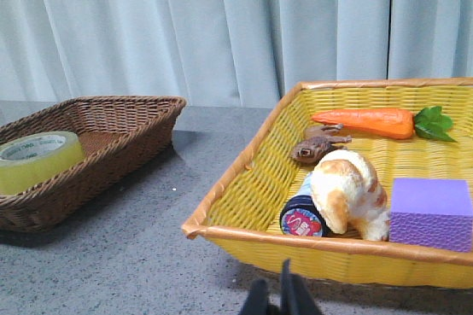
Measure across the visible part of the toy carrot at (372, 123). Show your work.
True span ≈ 17.5 cm
Edge pixels: (322, 123), (452, 123)
Span in the image = 452 - 322 = 130 px
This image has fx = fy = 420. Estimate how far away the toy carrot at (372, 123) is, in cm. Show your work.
Depth = focal length × true span / span in the image = 420 × 17.5 / 130 = 56.5 cm
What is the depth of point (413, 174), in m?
0.50
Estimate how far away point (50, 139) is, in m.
0.57
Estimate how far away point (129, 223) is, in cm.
48.2
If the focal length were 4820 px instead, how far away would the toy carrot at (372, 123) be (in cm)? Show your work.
Depth = focal length × true span / span in the image = 4820 × 17.5 / 130 = 648.8 cm
